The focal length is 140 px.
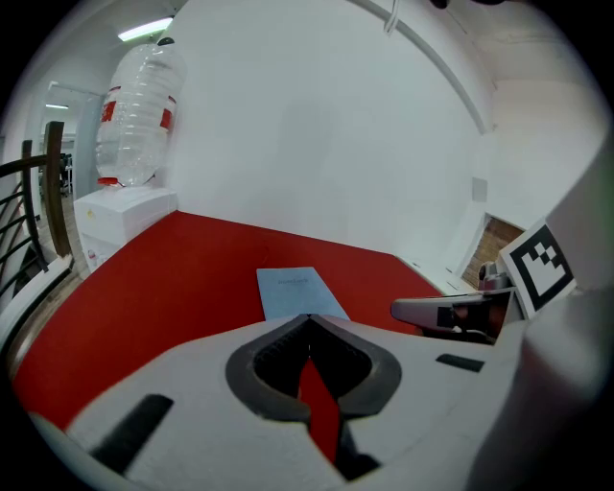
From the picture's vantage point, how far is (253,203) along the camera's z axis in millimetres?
541

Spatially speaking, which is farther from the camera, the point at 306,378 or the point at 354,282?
the point at 354,282

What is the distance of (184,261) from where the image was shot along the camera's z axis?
270 mm

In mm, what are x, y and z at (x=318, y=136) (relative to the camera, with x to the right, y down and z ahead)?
(38, -414, 478)

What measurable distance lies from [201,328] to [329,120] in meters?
0.71

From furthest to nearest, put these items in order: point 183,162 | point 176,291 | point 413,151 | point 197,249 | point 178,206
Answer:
point 413,151 → point 178,206 → point 183,162 → point 197,249 → point 176,291

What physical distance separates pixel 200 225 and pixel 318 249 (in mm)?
442

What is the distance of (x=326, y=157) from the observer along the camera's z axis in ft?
1.71

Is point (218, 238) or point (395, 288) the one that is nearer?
point (218, 238)

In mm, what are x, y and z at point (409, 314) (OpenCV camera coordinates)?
(107, 74, 127)

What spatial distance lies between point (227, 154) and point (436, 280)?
1.22 m

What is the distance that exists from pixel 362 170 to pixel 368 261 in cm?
40.6

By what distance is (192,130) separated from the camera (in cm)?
36.1

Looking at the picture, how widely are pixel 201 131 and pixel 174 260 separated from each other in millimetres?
468

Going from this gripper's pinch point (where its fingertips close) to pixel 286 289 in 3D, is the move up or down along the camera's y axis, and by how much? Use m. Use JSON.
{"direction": "down", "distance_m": 0.040}

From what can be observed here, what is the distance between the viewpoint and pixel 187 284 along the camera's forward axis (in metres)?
0.22

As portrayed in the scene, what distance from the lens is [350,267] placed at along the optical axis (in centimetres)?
51.4

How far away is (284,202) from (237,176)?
20.7 centimetres

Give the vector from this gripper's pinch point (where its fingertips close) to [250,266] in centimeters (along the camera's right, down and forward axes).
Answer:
(-14.9, 0.0, 23.3)

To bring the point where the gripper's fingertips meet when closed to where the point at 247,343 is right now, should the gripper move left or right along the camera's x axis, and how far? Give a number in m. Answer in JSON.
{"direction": "left", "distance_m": 0.038}

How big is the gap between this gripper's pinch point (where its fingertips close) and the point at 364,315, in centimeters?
25.5

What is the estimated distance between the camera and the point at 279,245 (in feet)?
1.60

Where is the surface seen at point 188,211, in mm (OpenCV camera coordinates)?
(-487, -136, 485)

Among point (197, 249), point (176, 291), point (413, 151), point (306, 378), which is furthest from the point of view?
point (413, 151)

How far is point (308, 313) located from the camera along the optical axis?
0.25 metres

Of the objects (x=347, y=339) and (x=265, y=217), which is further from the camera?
(x=265, y=217)

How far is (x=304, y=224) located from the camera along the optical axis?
62.9cm
